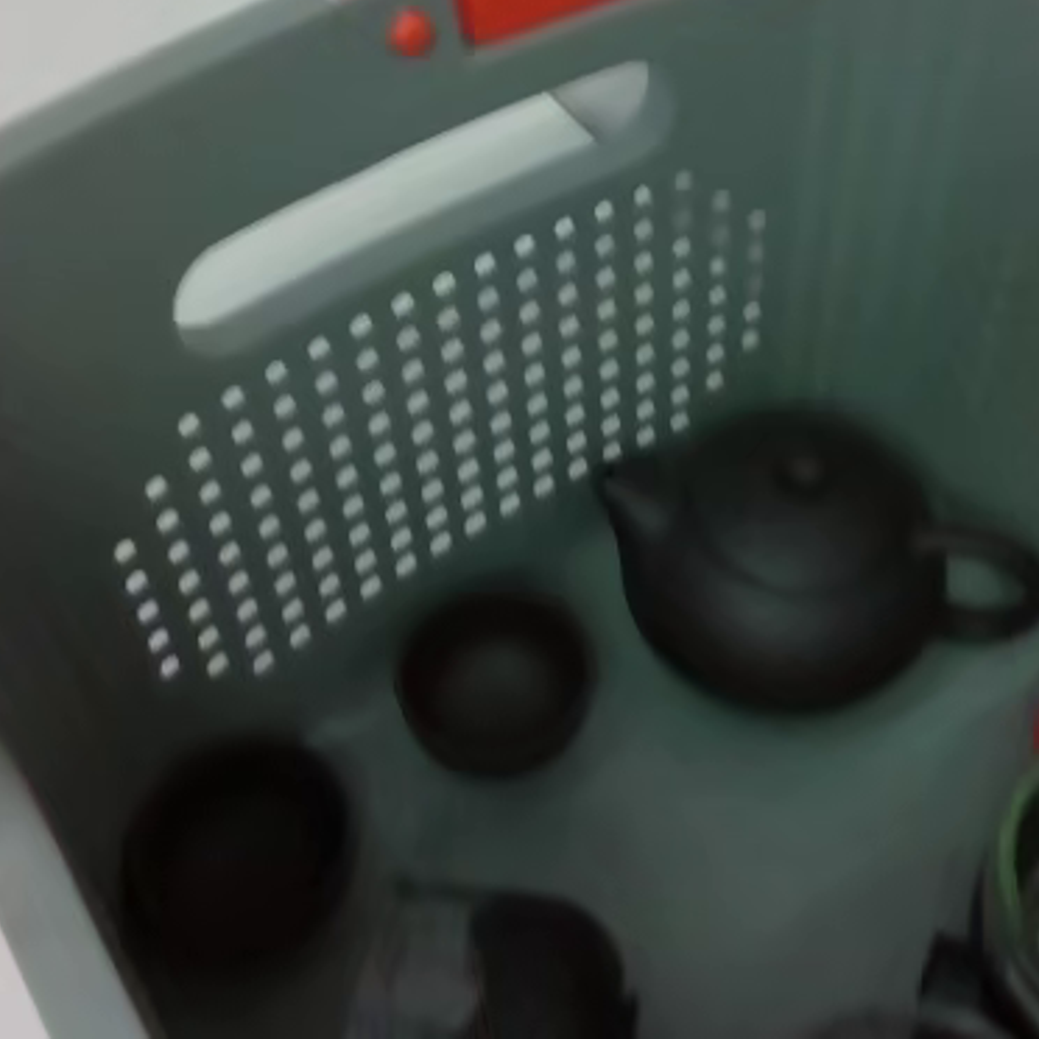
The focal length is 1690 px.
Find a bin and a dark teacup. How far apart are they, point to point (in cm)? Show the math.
Bin: pixel (459, 370), depth ≈ 36.7 cm
Dark teacup: pixel (490, 680), depth ≈ 40.5 cm
Gap in the image plane ≈ 7.4 cm
Depth gap = 40.5 - 36.7 = 3.8 cm
Straight-line distance = √(gap in the image plane² + depth gap²) = √(7.4² + 3.8²) = 8.3 cm
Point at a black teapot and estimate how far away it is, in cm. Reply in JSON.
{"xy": [789, 579], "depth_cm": 38.1}
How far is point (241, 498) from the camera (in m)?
0.345
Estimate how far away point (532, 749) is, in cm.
39.2
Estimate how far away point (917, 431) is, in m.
0.436
